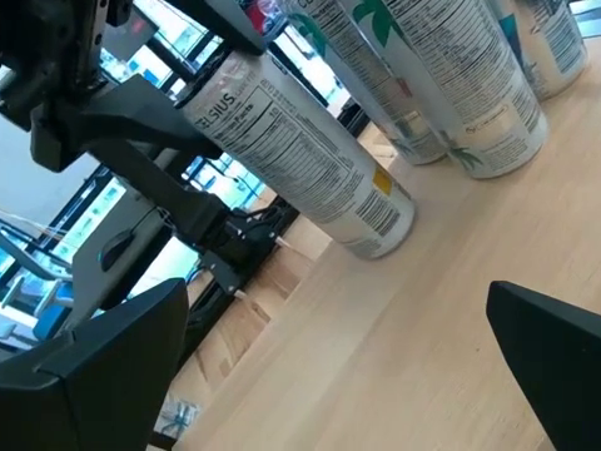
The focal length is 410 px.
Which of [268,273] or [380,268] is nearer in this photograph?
[380,268]

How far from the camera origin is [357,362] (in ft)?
0.78

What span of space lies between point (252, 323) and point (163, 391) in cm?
51.5

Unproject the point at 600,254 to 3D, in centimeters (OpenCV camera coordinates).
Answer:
(13.5, 1.3, 17.8)

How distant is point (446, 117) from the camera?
0.22 meters

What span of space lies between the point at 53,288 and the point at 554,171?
298.9 cm

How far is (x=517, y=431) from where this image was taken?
16.0 cm

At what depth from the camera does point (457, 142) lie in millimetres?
231

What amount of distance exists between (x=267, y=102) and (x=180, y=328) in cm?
13.7

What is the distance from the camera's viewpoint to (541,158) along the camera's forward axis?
0.757ft

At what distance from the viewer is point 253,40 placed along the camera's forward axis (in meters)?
0.19

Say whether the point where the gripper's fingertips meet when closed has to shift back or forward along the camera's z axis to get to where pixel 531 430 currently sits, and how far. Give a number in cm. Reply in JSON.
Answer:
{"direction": "forward", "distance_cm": 4.8}

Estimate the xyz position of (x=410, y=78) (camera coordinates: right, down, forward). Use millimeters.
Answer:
(56, -76, 206)

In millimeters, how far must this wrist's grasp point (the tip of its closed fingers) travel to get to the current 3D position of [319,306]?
185

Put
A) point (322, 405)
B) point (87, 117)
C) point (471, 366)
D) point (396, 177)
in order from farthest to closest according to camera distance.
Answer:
point (396, 177), point (322, 405), point (87, 117), point (471, 366)

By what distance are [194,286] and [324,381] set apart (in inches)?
23.38

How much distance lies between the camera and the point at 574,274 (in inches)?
7.10

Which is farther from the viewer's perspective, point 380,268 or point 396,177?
point 396,177

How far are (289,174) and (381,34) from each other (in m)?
0.09

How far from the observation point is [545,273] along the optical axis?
19.0 centimetres

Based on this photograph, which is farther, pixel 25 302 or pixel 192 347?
pixel 25 302

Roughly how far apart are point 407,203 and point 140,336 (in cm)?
21.8

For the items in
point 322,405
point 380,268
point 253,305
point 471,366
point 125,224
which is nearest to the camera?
point 471,366

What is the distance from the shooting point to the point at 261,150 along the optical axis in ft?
0.71

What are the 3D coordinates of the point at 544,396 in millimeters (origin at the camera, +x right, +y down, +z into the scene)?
(52, 36, 84)

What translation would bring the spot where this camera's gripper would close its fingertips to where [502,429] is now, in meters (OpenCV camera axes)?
(0.070, 0.066, 0.055)

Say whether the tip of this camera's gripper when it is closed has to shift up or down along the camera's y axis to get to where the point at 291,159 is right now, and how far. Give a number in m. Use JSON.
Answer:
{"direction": "up", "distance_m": 0.054}
